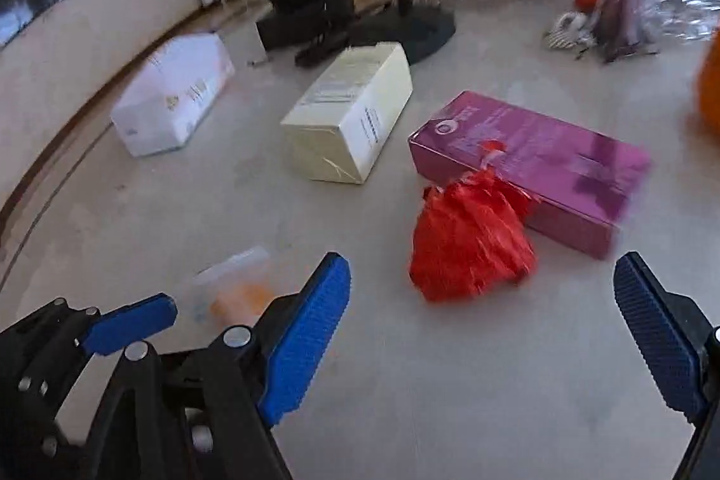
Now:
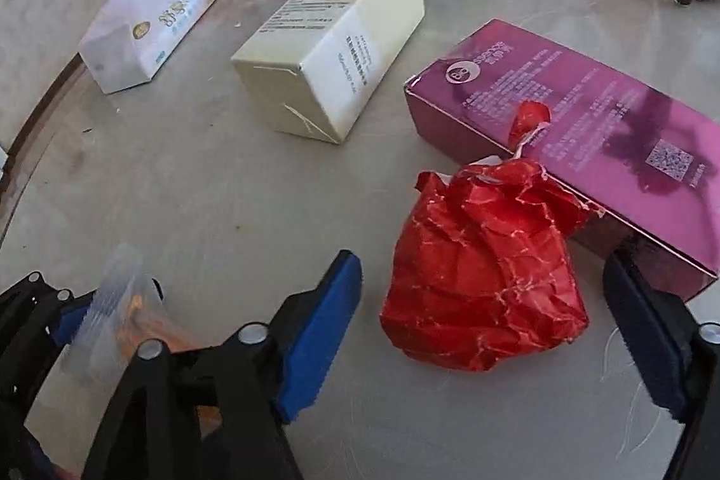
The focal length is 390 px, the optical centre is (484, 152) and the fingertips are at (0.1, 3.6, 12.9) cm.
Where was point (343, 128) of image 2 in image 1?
[364, 172]
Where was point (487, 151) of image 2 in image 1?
[464, 171]
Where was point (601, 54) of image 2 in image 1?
[542, 106]
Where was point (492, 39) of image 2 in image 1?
[464, 104]
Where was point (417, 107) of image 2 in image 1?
[417, 151]
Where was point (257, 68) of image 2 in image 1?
[304, 130]
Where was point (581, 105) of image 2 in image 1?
[527, 140]
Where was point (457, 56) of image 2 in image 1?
[442, 117]
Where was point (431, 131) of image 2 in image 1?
[427, 167]
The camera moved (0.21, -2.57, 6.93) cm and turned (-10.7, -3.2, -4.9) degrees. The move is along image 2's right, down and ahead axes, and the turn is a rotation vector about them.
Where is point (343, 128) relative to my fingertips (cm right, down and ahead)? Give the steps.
Same point in image 1: (364, 172)
Lens distortion: small
Without the rotation = (364, 172) rotated by (10.7, 3.2, 4.9) degrees = (388, 90)
Shift in x = 388 − 343 = 45 px
Pixels from centre = 388 − 484 = -96 px
Depth = (focal length × move right − pixels from centre × move ahead) ÷ shift = (390 × 0.21 − (-96) × 6.93) ÷ 45 = (81.9 − (-665.28)) ÷ 45 = 747.18 ÷ 45 = 16.6 cm
Right of the camera ≈ -6.3 cm
Down from the camera ≈ -1.1 cm
From the fingertips = (right, down, depth) − fingertips = (-6.3, -1.1, 16.6) − (0.1, 3.6, 12.9) = (-6.4, -4.7, 3.7) cm
Between the fingers? no
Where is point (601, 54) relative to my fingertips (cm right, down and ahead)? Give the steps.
Same point in image 1: (542, 106)
Lens distortion: too large to triangulate
Depth by eye ≈ 19.1 cm
Right of the camera ≈ 6.0 cm
Down from the camera ≈ -5.1 cm
From the fingertips = (right, down, depth) − fingertips = (6.0, -5.1, 19.1) − (0.1, 3.6, 12.9) = (5.9, -8.7, 6.2) cm
Between the fingers? no
